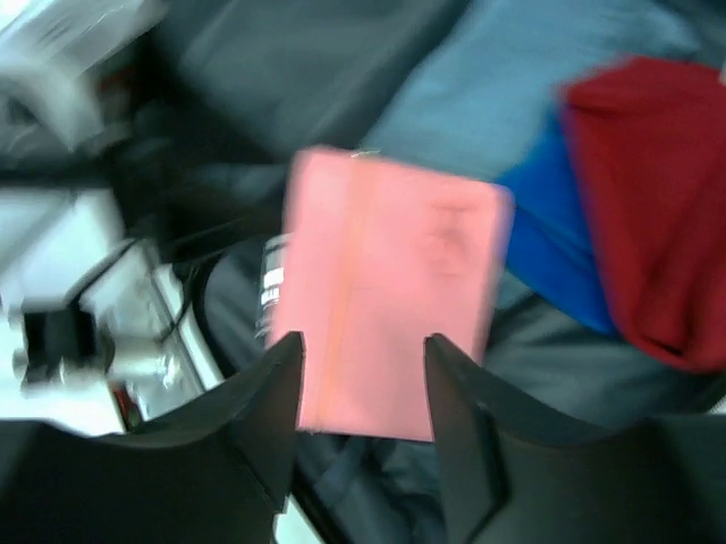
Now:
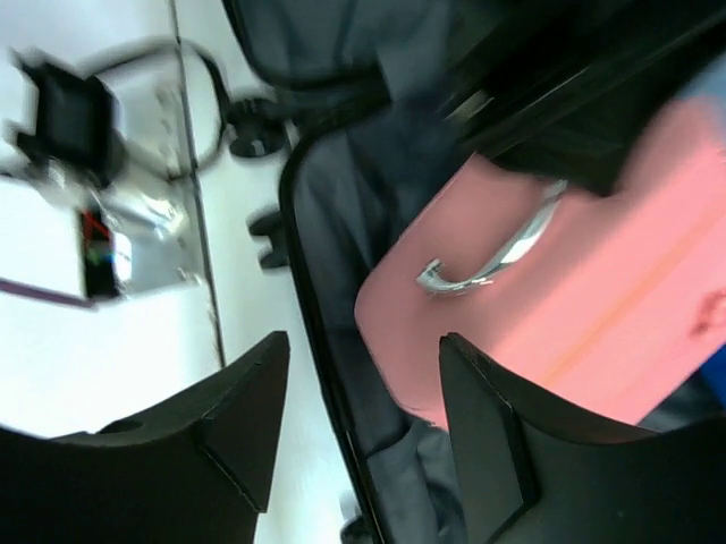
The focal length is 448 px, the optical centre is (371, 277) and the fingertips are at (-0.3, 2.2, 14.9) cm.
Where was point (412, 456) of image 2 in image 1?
[355, 470]
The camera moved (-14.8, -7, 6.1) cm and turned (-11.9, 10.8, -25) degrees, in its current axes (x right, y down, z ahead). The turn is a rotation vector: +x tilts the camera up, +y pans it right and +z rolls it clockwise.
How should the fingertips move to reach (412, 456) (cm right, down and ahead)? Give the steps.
Same point in image 1: (355, 470)
Lens distortion: small
Corrected for the turn = (355, 470) rotated by (11.9, -10.8, 25) degrees = (215, 333)
Disparity in x = 215 - 412 = -197 px
Pixels from centre = 215 - 371 = -156 px
Depth = (focal length * move right - pixels from centre * move ahead) / disparity = (448 * (-14.8) - (-156) * 6.1) / (-197) = (-6630.4 - (-951.6)) / (-197) = -5678.8 / (-197) = 28.8 cm
Right of the camera = (x - centre x) * depth / focal length = (412 - 371) * 28.8 / 448 = 2.6 cm
Down from the camera = (y - centre y) * depth / focal length = (456 - 277) * 28.8 / 448 = 11.5 cm
From the fingertips = (right, down, depth) - fingertips = (2.6, 11.5, 28.8) - (-0.3, 2.2, 14.9) = (2.9, 9.3, 13.9) cm
Would closing now pinch that exact spot? no
